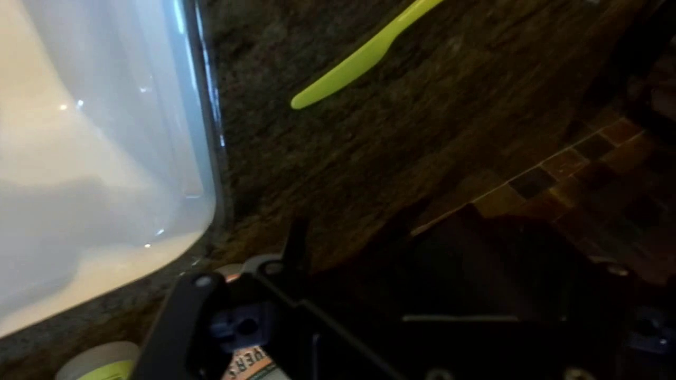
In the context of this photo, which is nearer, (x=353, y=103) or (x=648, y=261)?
(x=353, y=103)

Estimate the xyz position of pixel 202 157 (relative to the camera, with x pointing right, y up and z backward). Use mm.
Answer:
(-98, 24, -273)

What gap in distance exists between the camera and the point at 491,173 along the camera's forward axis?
0.593 m

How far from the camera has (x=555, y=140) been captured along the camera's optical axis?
2.196 feet

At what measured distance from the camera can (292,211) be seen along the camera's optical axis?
13.79 inches

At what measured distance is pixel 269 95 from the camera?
241 mm

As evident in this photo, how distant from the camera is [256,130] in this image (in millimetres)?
256

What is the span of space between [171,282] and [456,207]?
0.432 meters

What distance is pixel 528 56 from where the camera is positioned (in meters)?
0.400

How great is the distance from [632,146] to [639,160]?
0.039 m

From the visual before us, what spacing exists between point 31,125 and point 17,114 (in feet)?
0.050

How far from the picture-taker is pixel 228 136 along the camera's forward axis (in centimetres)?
24.7

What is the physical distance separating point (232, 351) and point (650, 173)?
859 millimetres

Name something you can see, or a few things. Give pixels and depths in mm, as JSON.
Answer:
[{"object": "yellow knife", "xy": [364, 55], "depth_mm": 265}]

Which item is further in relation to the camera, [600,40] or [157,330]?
[600,40]

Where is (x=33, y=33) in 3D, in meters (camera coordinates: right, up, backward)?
(-0.261, 0.134, -0.329)

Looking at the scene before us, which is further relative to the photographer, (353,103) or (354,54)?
(353,103)

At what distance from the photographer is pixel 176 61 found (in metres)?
0.219
